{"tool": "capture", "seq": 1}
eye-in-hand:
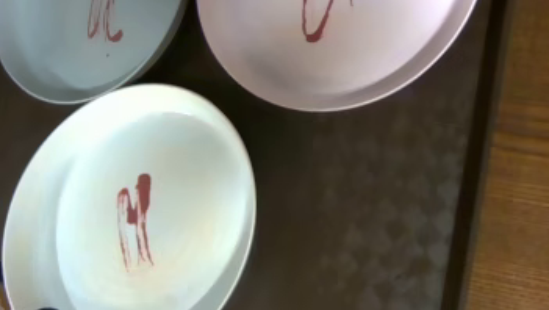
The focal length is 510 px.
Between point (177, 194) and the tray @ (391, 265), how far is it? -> ~14.6 cm
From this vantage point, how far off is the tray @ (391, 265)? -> ~29.0 cm
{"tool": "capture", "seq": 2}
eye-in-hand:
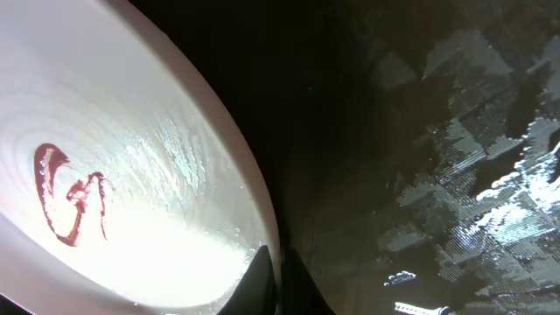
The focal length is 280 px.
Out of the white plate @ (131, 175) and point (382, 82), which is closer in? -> point (382, 82)
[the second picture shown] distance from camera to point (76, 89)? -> ~8.8 cm
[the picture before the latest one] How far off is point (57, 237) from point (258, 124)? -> ~16.4 cm
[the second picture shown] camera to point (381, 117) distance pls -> ~6.6 cm
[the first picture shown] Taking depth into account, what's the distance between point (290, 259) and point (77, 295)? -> ~14.9 cm
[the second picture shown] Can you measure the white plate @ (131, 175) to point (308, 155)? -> ~6.5 cm
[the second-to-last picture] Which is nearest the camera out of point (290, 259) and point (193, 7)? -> point (290, 259)
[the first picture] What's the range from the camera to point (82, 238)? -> ~36.0 cm
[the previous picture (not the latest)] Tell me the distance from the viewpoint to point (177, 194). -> ~34.2 cm
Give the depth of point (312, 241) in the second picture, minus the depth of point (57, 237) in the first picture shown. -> -27.3 cm
